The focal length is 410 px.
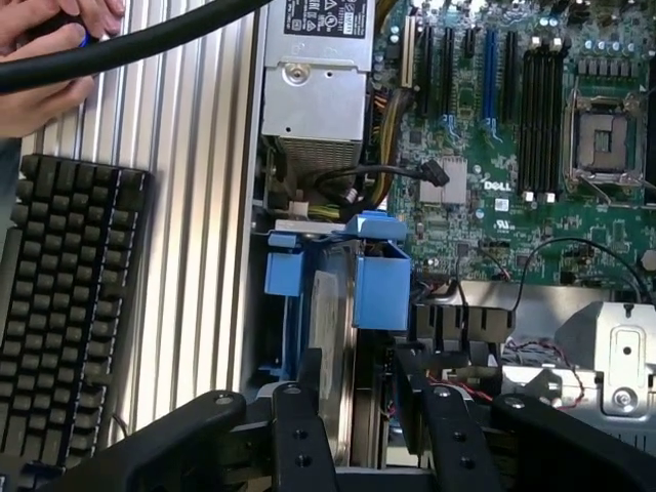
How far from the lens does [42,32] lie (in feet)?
1.20

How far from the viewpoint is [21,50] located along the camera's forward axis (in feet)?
1.10

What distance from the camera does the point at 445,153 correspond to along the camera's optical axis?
0.39 meters

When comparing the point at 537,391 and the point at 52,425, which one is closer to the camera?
the point at 537,391

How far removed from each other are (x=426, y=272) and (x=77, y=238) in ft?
1.09

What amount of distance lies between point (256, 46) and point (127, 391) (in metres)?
0.35

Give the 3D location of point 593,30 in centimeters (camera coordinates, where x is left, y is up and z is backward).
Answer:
(-26.1, 21.6, -39.1)

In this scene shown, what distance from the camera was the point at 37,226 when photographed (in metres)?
0.38

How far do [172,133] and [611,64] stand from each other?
1.440ft

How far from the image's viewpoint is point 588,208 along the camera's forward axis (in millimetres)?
387

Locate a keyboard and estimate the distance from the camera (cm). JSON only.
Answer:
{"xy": [62, 309], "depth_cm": 37.7}

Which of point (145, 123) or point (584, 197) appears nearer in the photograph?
point (584, 197)

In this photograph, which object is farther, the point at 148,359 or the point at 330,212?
the point at 148,359

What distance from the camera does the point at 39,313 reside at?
0.38 m

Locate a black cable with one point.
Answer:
(155,42)

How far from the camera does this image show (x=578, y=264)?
382mm

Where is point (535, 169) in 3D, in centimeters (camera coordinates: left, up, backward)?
(-19.9, 7.7, -38.3)

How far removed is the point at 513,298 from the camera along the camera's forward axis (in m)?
0.39

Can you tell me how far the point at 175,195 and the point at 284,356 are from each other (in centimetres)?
22.5

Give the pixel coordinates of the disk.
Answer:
(330, 319)
